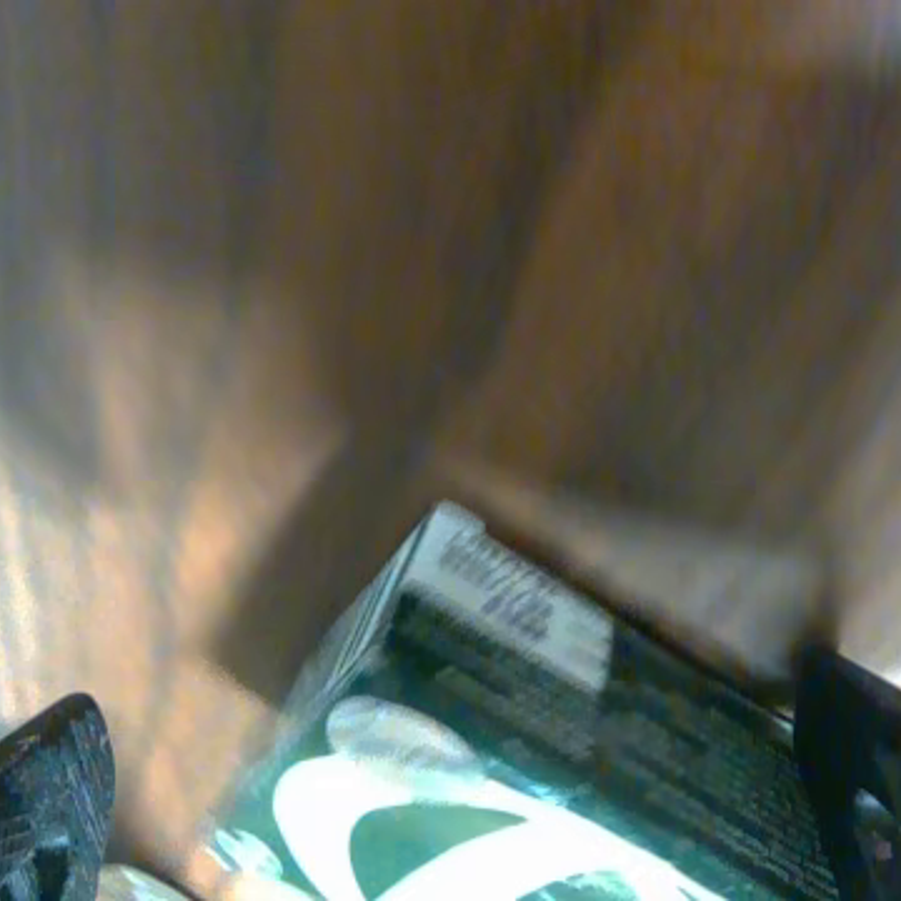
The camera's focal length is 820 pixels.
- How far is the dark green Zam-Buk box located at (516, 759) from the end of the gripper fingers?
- 1.6 centimeters
